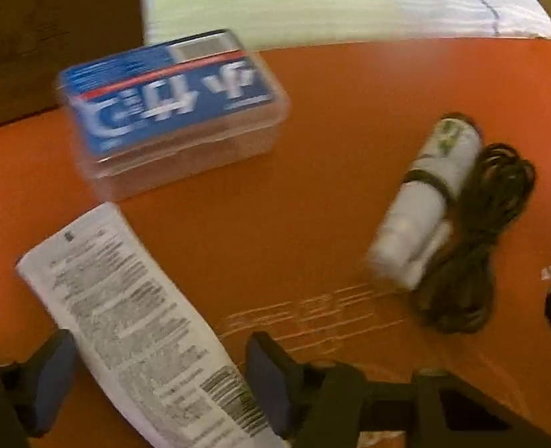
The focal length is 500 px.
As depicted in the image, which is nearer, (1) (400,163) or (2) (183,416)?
(2) (183,416)

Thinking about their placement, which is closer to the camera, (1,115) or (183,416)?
(183,416)

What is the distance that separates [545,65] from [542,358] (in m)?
0.200

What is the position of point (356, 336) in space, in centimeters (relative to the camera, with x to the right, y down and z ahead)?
(3.2, 4.2, 18.5)

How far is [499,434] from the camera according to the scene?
72 millimetres

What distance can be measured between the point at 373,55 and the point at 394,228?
114 millimetres

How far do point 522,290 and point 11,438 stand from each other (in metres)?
0.211

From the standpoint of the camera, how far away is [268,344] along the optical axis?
134mm

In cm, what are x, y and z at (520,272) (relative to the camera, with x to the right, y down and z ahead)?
(11.6, 2.2, 21.2)

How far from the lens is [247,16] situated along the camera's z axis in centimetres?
25.3

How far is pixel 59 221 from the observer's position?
18.4 cm

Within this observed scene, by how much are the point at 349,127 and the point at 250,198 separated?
0.208ft

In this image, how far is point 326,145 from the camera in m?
0.223

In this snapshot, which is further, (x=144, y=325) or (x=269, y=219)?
(x=269, y=219)

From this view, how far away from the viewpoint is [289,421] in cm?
10.6

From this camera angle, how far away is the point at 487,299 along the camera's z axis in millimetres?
185

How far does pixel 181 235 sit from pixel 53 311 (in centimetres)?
5.8

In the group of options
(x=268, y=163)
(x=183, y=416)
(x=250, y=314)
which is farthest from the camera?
(x=268, y=163)

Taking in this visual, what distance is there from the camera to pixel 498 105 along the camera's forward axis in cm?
26.0

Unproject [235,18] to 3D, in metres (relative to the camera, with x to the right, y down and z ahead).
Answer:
(-0.018, -0.109, 0.250)

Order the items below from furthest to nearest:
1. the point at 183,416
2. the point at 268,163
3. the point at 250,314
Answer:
the point at 268,163 → the point at 250,314 → the point at 183,416

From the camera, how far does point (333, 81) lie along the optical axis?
0.243 m

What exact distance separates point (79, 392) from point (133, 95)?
11.1 cm
